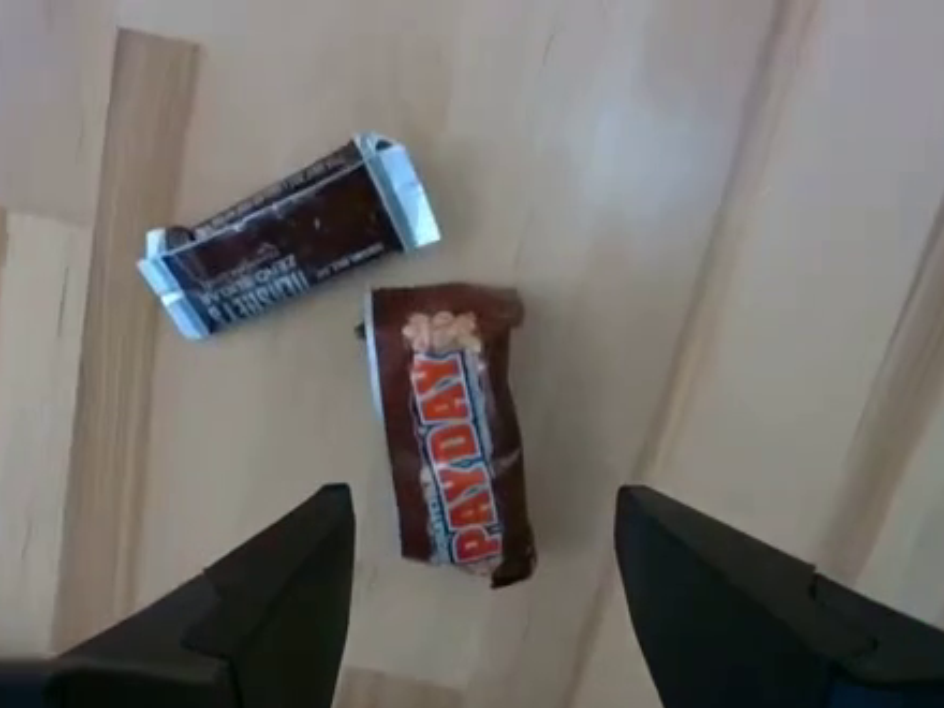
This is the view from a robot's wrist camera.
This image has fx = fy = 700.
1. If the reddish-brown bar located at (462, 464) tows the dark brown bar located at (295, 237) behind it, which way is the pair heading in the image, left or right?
right
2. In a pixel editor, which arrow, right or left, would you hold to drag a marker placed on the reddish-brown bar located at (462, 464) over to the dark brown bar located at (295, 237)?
left
